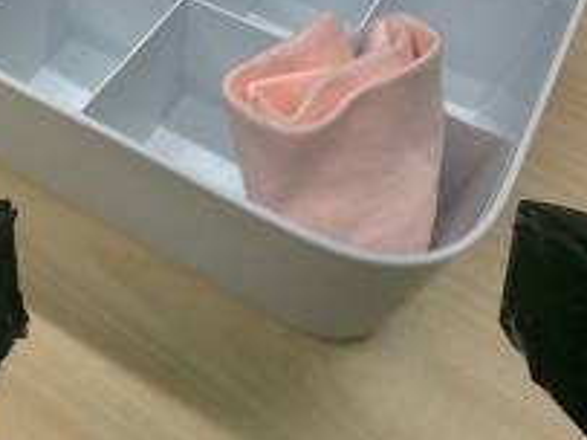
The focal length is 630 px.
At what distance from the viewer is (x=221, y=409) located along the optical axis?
21.2 cm

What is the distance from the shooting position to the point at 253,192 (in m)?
0.189

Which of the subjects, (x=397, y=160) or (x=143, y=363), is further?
(x=143, y=363)

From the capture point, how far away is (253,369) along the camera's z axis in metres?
0.221

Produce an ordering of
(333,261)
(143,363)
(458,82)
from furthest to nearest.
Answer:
(458,82) > (143,363) > (333,261)

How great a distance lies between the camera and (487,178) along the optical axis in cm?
20.2

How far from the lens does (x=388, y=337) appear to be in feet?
0.772

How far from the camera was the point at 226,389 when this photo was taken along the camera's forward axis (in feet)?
0.707

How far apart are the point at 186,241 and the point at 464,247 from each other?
0.087m

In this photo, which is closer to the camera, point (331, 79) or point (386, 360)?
point (331, 79)

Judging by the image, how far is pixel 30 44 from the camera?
9.92 inches

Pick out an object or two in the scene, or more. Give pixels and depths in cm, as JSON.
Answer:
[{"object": "tray wall", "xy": [30, 143], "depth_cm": 20.2}, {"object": "pink cloth", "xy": [348, 131], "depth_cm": 17.5}]

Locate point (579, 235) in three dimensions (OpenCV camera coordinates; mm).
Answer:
(37, 2, 87)

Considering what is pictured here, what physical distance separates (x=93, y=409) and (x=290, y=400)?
2.60 inches

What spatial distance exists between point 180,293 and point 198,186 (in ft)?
0.249

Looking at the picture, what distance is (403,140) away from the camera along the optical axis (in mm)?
185

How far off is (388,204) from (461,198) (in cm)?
4.5

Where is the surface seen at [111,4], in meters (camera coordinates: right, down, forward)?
(-0.075, -0.089, 0.247)
